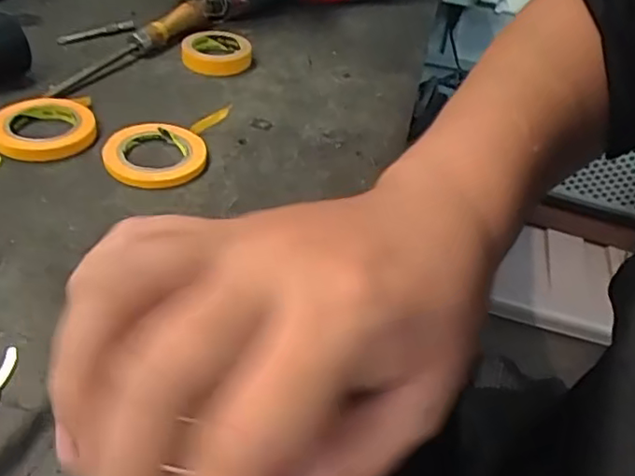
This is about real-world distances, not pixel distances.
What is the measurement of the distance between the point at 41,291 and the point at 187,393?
0.16 metres

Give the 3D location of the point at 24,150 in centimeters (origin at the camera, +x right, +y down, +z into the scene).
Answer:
(-16.7, -5.0, 34.0)

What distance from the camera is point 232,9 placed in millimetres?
509

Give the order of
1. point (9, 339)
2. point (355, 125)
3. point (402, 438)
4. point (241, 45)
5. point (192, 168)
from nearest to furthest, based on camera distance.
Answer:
point (402, 438) → point (9, 339) → point (192, 168) → point (355, 125) → point (241, 45)

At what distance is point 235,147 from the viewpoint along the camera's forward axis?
37.5 cm

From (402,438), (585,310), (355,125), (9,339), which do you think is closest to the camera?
(402,438)

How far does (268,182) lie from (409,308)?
8.07 inches

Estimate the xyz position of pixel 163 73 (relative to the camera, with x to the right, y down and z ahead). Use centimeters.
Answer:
(-11.3, -12.2, 44.2)

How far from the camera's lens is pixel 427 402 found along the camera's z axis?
0.18 meters

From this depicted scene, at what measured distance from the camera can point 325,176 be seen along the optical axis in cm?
36.4

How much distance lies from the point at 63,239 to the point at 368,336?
0.20 m

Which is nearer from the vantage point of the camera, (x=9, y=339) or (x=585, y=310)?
(x=9, y=339)

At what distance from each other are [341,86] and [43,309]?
0.28 meters

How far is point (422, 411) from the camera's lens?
0.18m

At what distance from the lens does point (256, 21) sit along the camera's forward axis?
20.50 inches

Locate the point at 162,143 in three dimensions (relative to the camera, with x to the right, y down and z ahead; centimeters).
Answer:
(-9.6, -5.9, 37.2)

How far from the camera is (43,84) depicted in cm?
41.1

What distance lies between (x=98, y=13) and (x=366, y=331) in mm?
475

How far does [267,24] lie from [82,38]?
15.3 cm

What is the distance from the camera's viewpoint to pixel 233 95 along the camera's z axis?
0.42m

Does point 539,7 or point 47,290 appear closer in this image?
point 47,290

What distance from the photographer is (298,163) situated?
372 mm

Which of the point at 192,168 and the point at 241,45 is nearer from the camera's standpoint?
the point at 192,168
